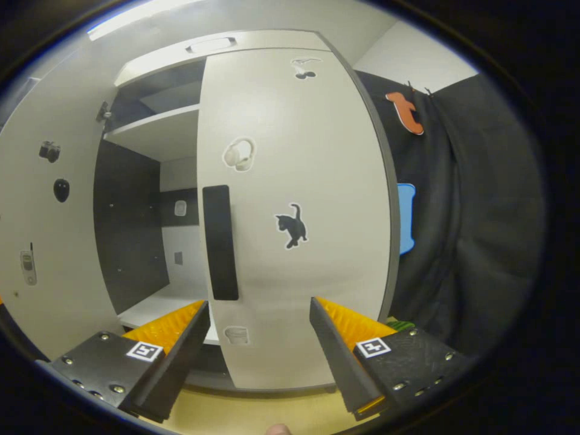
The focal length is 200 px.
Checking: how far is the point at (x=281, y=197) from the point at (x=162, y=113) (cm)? 29.9 cm
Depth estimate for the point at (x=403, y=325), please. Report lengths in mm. 450 mm
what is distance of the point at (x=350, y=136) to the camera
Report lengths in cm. 23.7 cm
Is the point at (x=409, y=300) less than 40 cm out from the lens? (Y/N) N
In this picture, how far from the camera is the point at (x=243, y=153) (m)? 0.225 m
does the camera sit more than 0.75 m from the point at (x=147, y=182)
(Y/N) N
